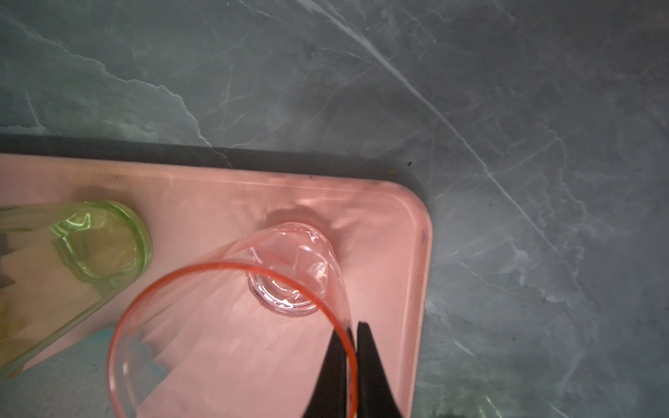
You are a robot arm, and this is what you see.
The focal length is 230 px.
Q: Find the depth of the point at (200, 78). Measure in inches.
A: Somewhere near 6.0 inches.
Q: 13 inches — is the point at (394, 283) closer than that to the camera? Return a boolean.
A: True
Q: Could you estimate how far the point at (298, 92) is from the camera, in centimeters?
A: 15.2 centimeters from the camera.
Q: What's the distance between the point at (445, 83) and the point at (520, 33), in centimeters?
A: Around 5.2 centimeters.
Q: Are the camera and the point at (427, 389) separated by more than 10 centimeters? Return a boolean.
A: True
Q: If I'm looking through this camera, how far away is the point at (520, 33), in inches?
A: That's 5.7 inches.
